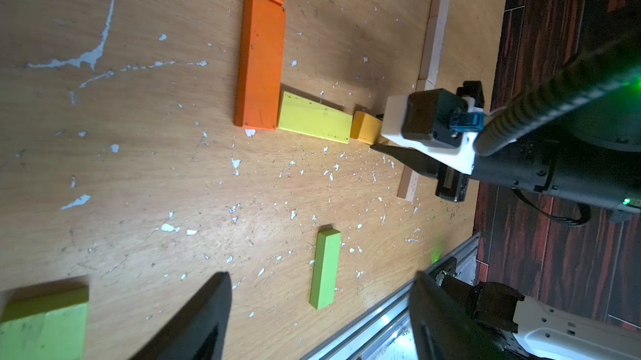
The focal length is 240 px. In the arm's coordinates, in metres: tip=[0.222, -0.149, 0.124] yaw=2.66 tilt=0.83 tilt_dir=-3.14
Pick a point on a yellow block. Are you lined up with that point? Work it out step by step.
Yellow block: at (308, 117)
Spot straight below the gripper: (206, 207)
Offset right in the picture ≈ 0.086 m
Offset up in the picture ≈ 0.061 m
Picture right, in the arm's axes = (cos(yaw), sin(yaw)) = (cos(2.66), sin(2.66)) = (-0.886, 0.463)
Picture up, in the arm's axes = (-sin(yaw), cos(yaw)) = (-0.463, -0.886)
Move = offset right × picture right + offset up × picture up = 0.086 × (-0.886, 0.463) + 0.061 × (-0.463, -0.886) = (-0.104, -0.014) m
New position = tip + move = (0.222, -0.149) + (-0.104, -0.014) = (0.118, -0.163) m
Distance to move = √((-0.104)² + (-0.014)²) = 0.105 m
Lined up (within 0.02 m)? 0.105 ≥ 0.02, so no
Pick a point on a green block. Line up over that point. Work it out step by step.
Green block: at (329, 236)
Spot straight below the gripper: (206, 207)
Offset right in the picture ≈ 0.120 m
Offset up in the picture ≈ -0.058 m
Picture right, in the arm's axes = (cos(yaw), sin(yaw)) = (cos(2.66), sin(2.66)) = (-0.886, 0.463)
Picture up, in the arm's axes = (-sin(yaw), cos(yaw)) = (-0.463, -0.886)
Move = offset right × picture right + offset up × picture up = 0.120 × (-0.886, 0.463) + (-0.058) × (-0.463, -0.886) = (-0.079, 0.107) m
New position = tip + move = (0.222, -0.149) + (-0.079, 0.107) = (0.143, -0.042) m
Distance to move = √((-0.079)² + 0.107²) = 0.133 m
Lined up already (within 0.02 m)? 0.133 ≥ 0.02, so no
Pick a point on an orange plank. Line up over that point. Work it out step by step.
Orange plank: at (262, 42)
Spot straight below the gripper: (206, 207)
Offset right in the picture ≈ 0.040 m
Offset up in the picture ≈ 0.112 m
Picture right, in the arm's axes = (cos(yaw), sin(yaw)) = (cos(2.66), sin(2.66)) = (-0.886, 0.463)
Picture up, in the arm's axes = (-sin(yaw), cos(yaw)) = (-0.463, -0.886)
Move = offset right × picture right + offset up × picture up = 0.040 × (-0.886, 0.463) + 0.112 × (-0.463, -0.886) = (-0.087, -0.081) m
New position = tip + move = (0.222, -0.149) + (-0.087, -0.081) = (0.135, -0.230) m
Distance to move = √((-0.087)² + (-0.081)²) = 0.119 m
Lined up already (within 0.02 m)? 0.119 ≥ 0.02, so no
